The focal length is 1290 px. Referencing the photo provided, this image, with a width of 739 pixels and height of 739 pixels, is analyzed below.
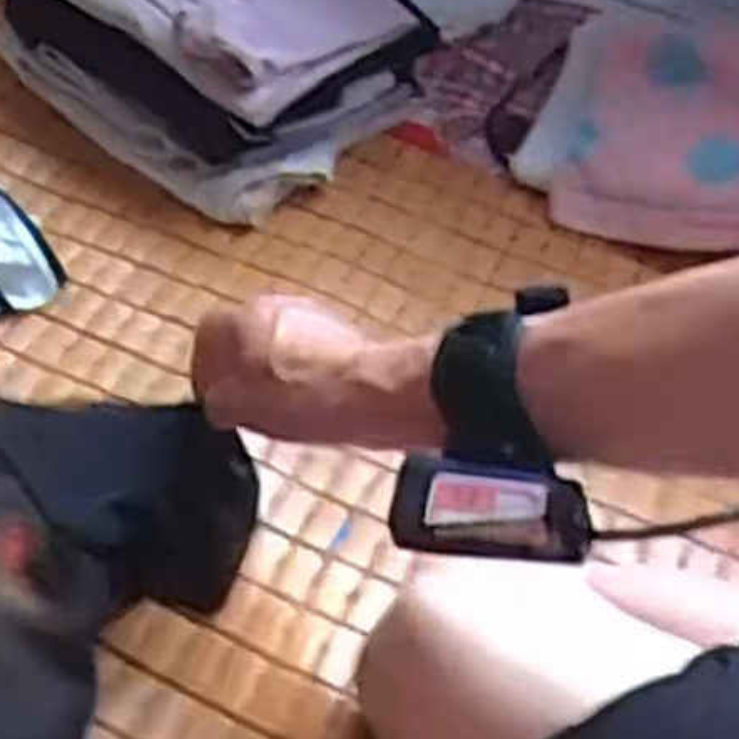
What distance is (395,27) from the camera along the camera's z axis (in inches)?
36.66

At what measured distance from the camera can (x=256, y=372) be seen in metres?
0.571

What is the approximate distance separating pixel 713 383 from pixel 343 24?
21.05 inches

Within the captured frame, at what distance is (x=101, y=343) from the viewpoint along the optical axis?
786 millimetres

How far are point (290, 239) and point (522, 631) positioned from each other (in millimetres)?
366

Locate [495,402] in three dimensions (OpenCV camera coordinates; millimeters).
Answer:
(46, 11, 500)

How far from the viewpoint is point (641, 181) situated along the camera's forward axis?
2.899 feet

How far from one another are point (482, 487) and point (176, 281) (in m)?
0.391

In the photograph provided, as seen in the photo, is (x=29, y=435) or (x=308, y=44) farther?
(x=308, y=44)

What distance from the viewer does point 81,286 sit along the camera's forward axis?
811 mm

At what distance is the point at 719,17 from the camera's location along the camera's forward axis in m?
0.994

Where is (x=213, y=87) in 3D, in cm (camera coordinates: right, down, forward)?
(-10.2, -18.5, 82.8)

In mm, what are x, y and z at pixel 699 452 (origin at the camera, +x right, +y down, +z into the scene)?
(109, 26, 459)

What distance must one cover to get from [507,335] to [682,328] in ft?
0.255

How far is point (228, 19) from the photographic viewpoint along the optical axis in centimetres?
81.3

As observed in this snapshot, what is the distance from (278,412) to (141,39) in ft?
1.257

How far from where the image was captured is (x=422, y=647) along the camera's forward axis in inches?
23.55

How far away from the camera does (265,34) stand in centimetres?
81.1

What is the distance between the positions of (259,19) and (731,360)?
0.477 m
